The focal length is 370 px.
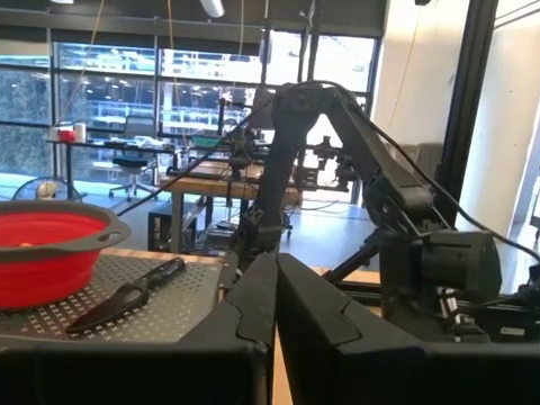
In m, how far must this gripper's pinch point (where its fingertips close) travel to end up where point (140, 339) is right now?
0.27

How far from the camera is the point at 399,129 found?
3.83 meters

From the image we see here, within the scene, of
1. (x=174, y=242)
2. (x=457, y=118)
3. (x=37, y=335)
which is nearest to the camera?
(x=37, y=335)

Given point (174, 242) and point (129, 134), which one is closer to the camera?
point (174, 242)

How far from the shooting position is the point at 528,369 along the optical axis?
3.7 centimetres

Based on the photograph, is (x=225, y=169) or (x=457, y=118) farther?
(x=225, y=169)

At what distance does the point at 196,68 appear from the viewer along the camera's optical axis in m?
3.75

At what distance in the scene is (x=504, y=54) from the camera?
11.995 feet

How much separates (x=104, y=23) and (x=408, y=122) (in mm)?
3295

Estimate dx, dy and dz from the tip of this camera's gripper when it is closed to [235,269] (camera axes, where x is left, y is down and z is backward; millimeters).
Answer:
(71, 110, -594)

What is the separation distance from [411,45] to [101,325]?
13.494 ft

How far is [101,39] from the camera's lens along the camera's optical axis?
367.7 centimetres

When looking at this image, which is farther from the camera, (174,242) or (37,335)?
(174,242)

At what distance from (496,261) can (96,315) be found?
43.6 cm

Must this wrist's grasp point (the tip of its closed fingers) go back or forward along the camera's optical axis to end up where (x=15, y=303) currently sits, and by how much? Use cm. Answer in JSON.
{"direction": "forward", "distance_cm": 22.4}

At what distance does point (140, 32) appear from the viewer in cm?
367.0

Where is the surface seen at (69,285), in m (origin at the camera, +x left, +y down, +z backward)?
(0.213, 0.088, -0.369)

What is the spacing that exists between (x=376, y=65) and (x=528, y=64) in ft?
4.57

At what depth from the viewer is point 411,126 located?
3822 mm

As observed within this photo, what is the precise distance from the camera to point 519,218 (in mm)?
3872

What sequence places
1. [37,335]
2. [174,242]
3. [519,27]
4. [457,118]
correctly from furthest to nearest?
1. [519,27]
2. [174,242]
3. [457,118]
4. [37,335]

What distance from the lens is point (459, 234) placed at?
1.363 ft

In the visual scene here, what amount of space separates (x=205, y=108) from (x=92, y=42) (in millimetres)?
1339

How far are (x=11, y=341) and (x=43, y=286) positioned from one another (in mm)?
55

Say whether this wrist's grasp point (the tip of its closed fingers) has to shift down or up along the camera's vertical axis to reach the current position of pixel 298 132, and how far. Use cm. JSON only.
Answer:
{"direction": "up", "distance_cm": 13.7}

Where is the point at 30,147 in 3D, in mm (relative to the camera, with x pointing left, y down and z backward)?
(2633, -601, -3821)

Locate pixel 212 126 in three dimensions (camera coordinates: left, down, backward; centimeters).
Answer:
(61.6, -79.7, -380.7)
